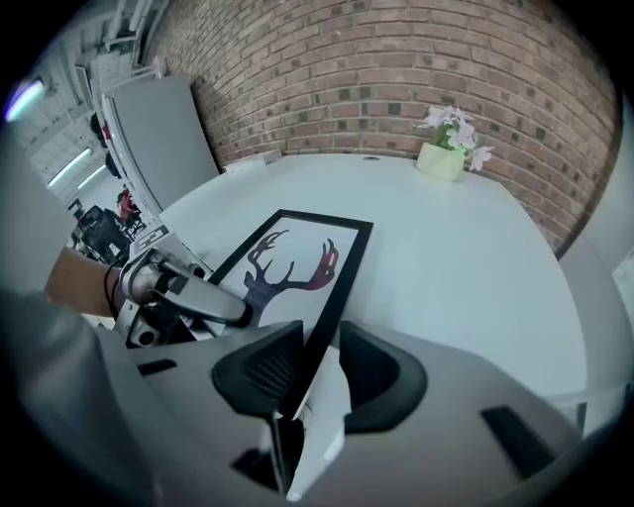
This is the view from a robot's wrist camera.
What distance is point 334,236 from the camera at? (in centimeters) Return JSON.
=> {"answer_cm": 19}
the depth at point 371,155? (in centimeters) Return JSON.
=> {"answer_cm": 49}
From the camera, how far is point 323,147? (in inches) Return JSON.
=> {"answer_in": 23}
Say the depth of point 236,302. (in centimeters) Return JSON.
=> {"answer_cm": 11}
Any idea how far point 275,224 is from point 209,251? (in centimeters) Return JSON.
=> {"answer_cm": 12}
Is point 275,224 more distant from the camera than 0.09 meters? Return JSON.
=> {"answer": true}
